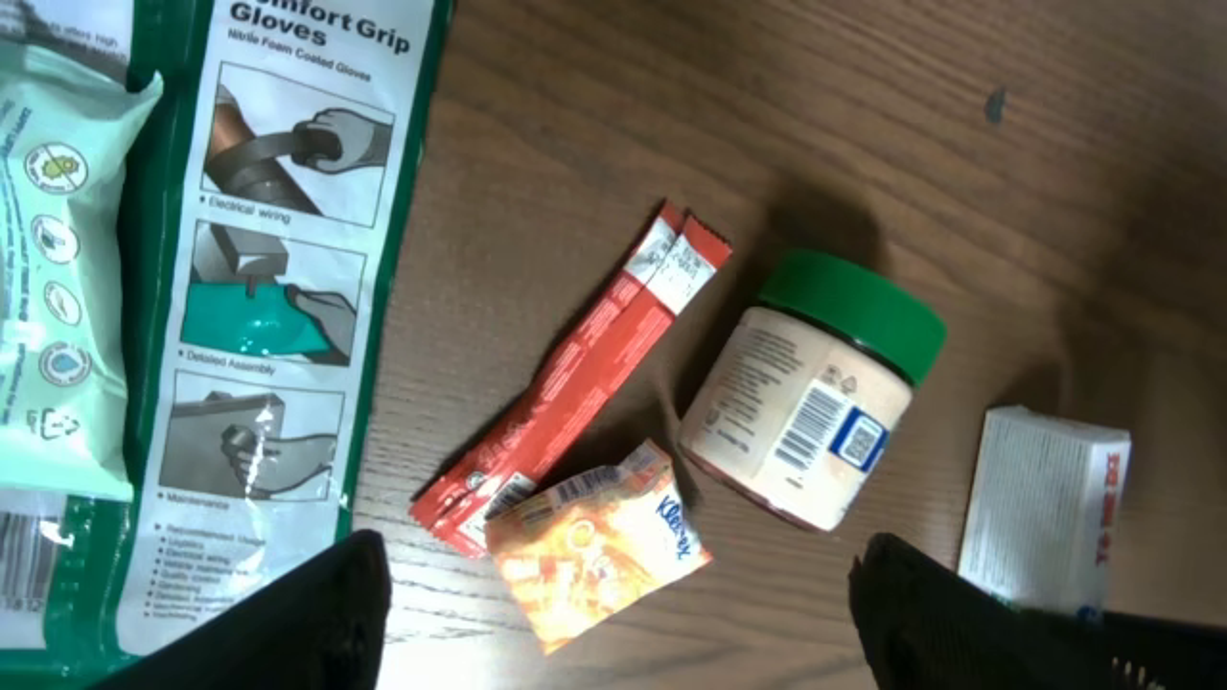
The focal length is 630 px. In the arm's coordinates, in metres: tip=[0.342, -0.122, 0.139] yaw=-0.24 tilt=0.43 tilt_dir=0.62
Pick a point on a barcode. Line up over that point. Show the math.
Barcode: at (819, 413)
Spot straight below the gripper: (503, 381)
Error right in the picture ≈ 0.095 m
Error up in the picture ≈ -0.001 m
Picture right, in the arm's axes = (cos(yaw), sin(yaw)) = (cos(-0.24), sin(-0.24)) = (0.971, -0.238)
Picture up, in the arm's axes = (-sin(yaw), cos(yaw)) = (0.238, 0.971)
Move = error right × picture right + error up × picture up = 0.095 × (0.971, -0.238) + (-0.001) × (0.238, 0.971) = (0.092, -0.024) m
Target = tip + move = (0.342, -0.122) + (0.092, -0.024) = (0.434, -0.146) m
Distance to move = √(0.092² + (-0.024)²) = 0.095 m
Lined up already (within 0.02 m)? 0.095 ≥ 0.02, so no
